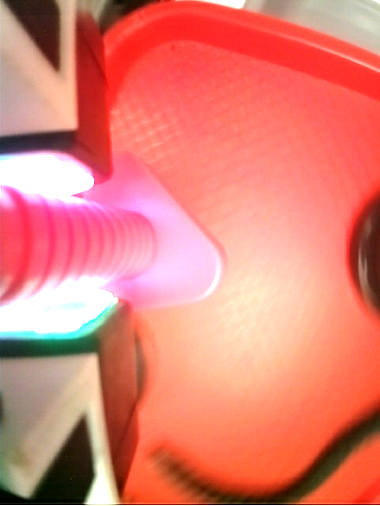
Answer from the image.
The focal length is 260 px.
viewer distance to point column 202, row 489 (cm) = 15
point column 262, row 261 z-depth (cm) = 14
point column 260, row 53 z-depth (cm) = 14
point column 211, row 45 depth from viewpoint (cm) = 14
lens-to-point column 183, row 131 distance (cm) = 15
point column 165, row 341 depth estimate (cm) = 15
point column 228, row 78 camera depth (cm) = 14
